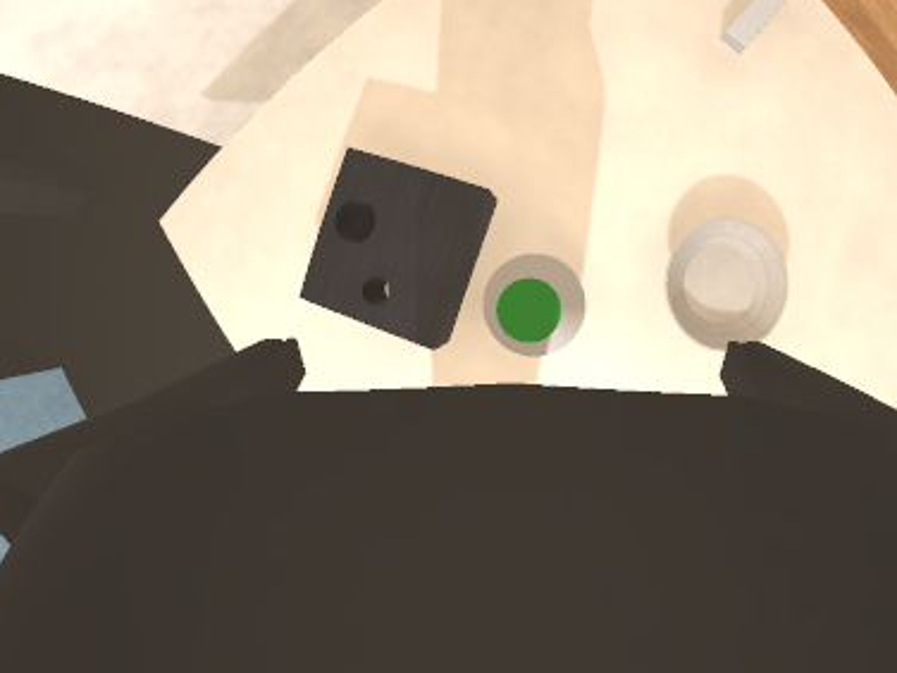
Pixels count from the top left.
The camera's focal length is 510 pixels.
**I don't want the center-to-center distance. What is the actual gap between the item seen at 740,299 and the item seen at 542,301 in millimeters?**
62

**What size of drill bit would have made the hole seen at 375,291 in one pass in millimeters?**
21

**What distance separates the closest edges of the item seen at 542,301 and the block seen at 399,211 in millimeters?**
28

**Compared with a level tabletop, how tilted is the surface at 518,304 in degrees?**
0

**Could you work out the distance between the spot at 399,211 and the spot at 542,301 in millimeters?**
162

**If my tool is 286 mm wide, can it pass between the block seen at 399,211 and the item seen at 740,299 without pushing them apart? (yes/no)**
No

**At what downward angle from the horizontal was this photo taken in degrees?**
76

